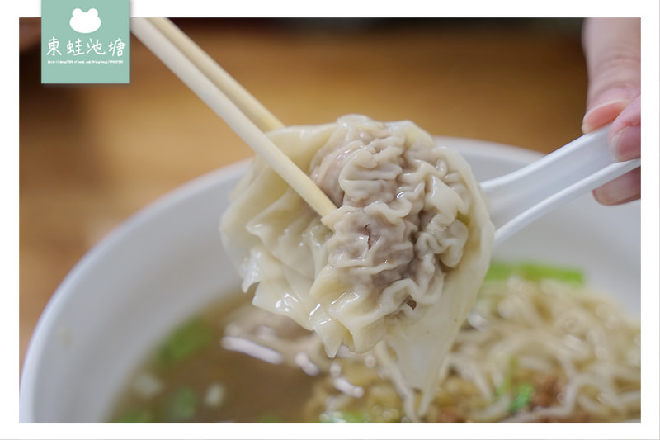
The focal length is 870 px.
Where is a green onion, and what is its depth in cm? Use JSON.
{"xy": [534, 272], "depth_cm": 27.3}
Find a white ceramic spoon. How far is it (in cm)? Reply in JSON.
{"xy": [552, 182], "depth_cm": 19.4}
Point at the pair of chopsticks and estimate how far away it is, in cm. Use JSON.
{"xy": [226, 101], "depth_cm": 17.9}
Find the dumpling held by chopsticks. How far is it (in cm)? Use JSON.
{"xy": [367, 238], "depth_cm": 17.4}
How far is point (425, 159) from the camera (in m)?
0.18
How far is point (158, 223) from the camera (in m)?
0.25
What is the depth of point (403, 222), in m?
0.17
